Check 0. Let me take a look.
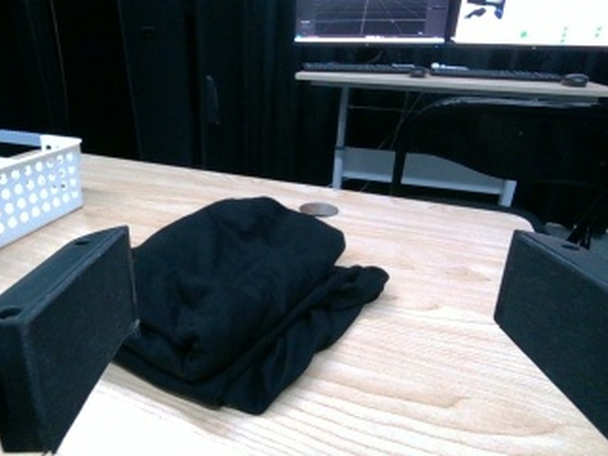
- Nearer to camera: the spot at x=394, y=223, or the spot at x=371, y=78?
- The spot at x=394, y=223.
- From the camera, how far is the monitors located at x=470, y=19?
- 164 cm.
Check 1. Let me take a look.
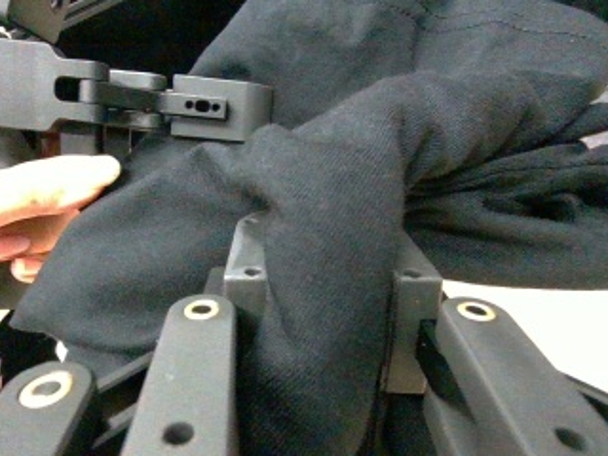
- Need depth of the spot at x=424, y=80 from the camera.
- 10 cm.
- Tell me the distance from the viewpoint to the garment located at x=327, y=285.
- 7 cm.
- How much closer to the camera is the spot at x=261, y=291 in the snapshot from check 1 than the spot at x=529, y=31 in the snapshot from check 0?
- 152 cm.
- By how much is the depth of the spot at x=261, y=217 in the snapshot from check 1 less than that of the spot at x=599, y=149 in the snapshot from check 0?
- 68 cm.
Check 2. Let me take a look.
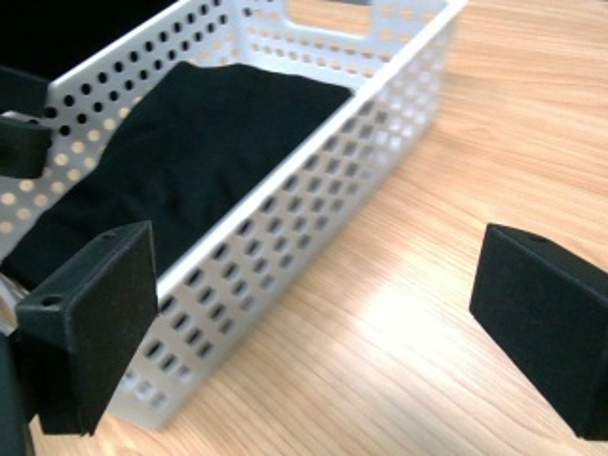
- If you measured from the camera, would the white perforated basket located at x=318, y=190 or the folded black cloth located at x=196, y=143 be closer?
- The white perforated basket.
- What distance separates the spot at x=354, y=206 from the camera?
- 25 cm.
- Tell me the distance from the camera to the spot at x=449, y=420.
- 18 cm.
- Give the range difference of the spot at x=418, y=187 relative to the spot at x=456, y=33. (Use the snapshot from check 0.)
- 35 cm.
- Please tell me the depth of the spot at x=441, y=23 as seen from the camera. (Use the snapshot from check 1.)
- 18 cm.
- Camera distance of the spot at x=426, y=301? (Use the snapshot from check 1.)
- 8 cm.
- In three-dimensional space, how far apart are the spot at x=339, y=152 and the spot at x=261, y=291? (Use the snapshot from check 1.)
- 3 cm.
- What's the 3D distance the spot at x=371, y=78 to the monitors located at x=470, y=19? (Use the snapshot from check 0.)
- 51 cm.
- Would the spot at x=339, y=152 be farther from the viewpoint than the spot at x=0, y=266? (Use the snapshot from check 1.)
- No.
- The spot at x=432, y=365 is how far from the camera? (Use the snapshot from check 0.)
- 28 cm.
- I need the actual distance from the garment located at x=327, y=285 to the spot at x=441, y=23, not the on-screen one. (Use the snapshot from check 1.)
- 15 cm.
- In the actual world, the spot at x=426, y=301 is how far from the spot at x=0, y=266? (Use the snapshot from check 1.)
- 18 cm.
